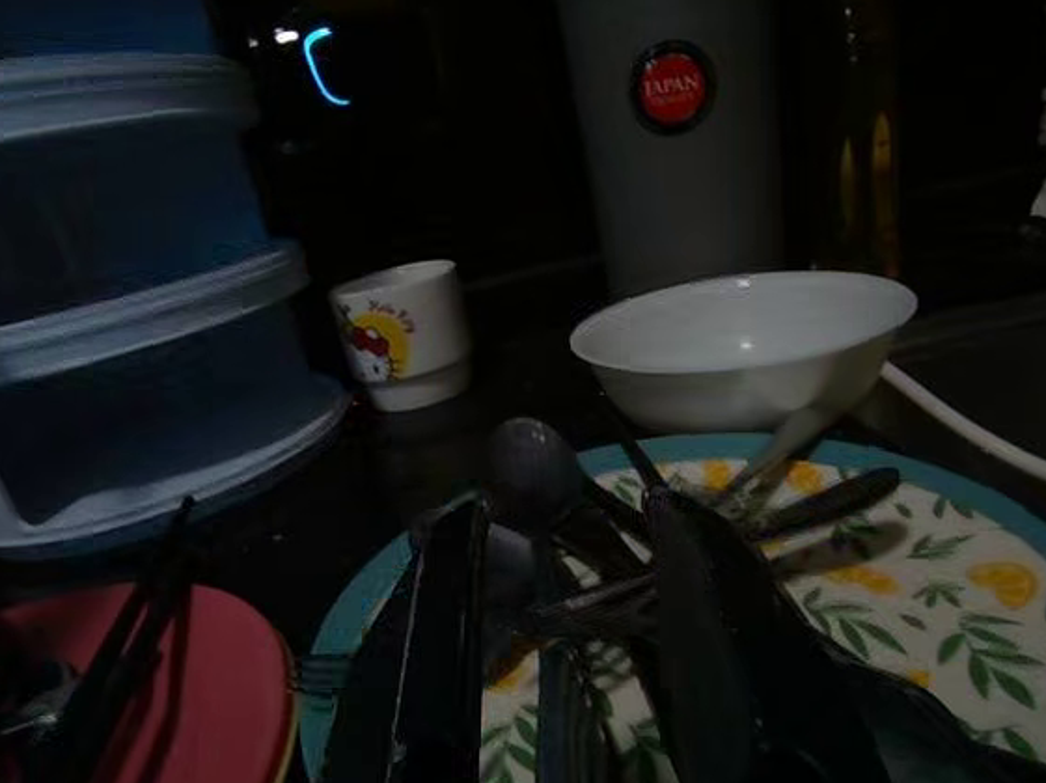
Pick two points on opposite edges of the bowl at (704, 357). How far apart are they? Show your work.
True span ≈ 12.3 cm
Edges: (594, 369), (892, 337)
Apparent span = √((892 − 594)² + (369 − 337)²) = 300 px
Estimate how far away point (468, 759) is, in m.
0.067
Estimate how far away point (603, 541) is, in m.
0.248
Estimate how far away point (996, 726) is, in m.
0.157
